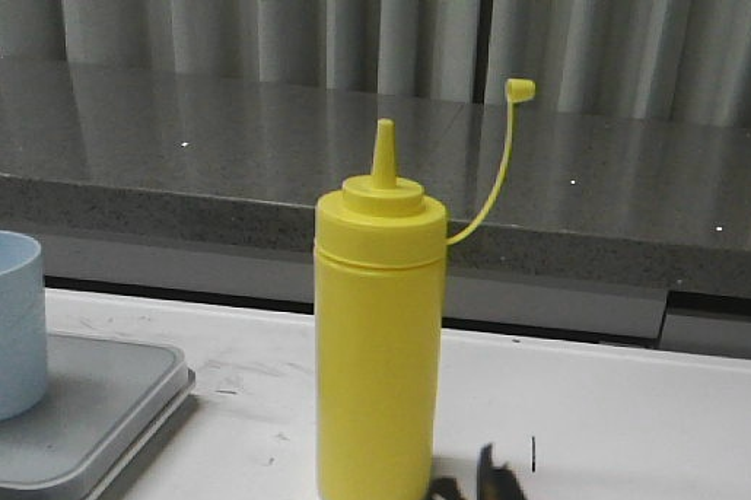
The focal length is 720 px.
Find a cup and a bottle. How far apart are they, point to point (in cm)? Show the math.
Cup: pixel (22, 327), depth ≈ 35.9 cm
Bottle: pixel (379, 251), depth ≈ 31.5 cm
Difference in the image plane ≈ 18.4 cm
Depth difference = 35.9 − 31.5 = 4.4 cm
Total distance = √(difference in the image plane² + depth difference²) = √(18.4² + 4.4²) = 18.9 cm
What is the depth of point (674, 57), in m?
1.108
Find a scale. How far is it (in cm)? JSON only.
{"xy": [113, 392], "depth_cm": 40.8}
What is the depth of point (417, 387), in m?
0.357
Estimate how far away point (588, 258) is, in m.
0.560
